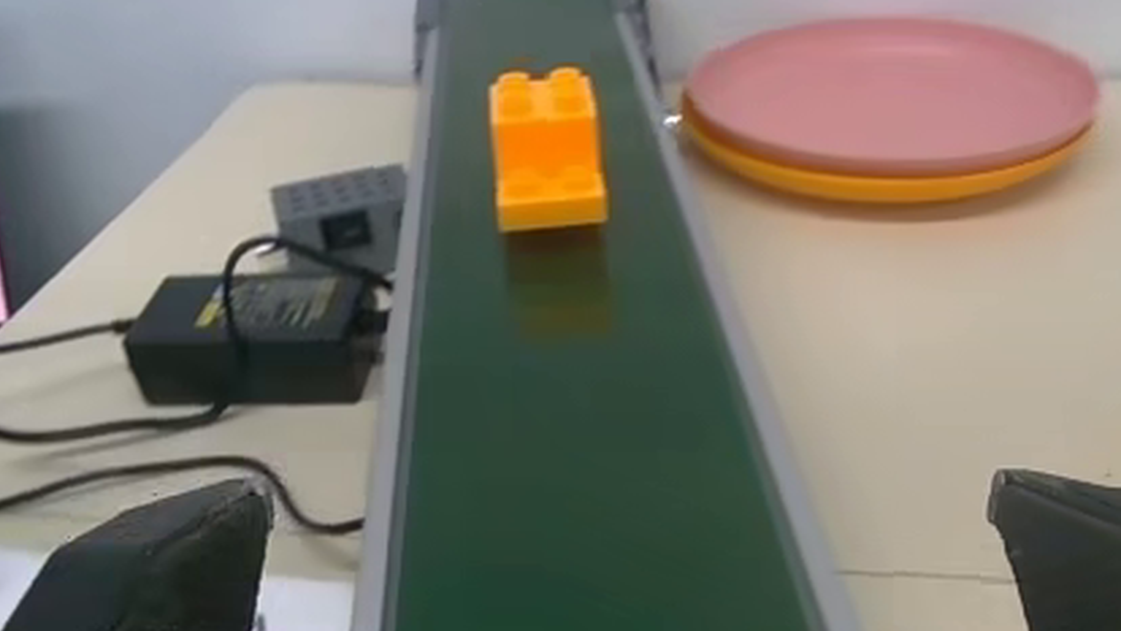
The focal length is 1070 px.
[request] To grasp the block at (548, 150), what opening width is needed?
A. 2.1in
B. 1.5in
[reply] B.
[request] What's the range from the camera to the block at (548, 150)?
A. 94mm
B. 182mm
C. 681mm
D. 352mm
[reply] D.
